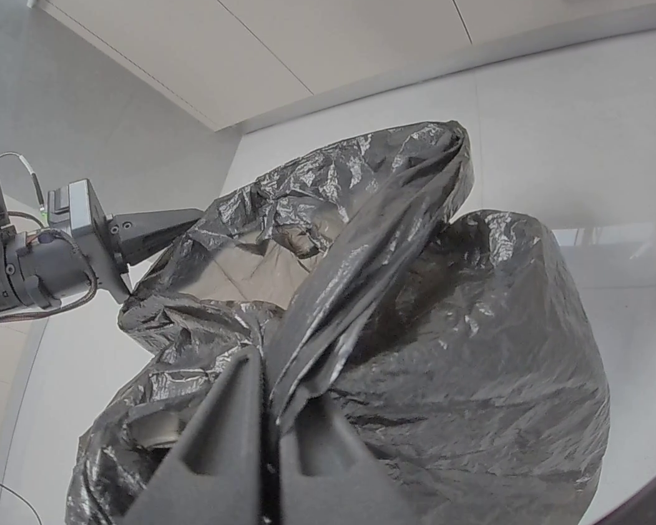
The estimated depth of the point at <196, 181> from the camera is 0.92 m.
The z-distance from the camera to the point at <277, 128> is 0.94 m.
The range from the camera to the point at <296, 86> is 0.69 m.
